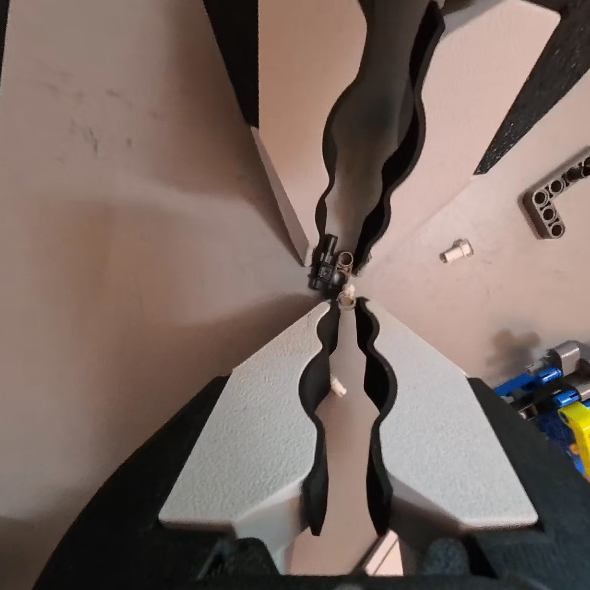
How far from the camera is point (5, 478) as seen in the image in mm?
191

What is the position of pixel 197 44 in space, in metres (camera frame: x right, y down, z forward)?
(-0.034, -0.091, 0.162)

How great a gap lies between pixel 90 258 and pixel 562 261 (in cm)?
20.6

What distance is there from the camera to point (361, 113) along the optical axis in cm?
16.2

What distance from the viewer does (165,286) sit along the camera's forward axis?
0.176m

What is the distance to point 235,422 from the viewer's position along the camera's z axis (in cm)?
8.1

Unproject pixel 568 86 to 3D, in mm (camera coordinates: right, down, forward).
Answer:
(69, -51, 94)

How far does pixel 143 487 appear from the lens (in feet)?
0.228

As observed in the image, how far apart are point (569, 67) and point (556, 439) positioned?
0.460 ft

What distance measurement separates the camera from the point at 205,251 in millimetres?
173

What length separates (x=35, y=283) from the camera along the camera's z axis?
178 millimetres

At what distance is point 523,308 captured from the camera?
0.169m

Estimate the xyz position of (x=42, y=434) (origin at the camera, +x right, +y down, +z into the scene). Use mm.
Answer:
(-112, 66, 187)

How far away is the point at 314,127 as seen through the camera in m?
0.114
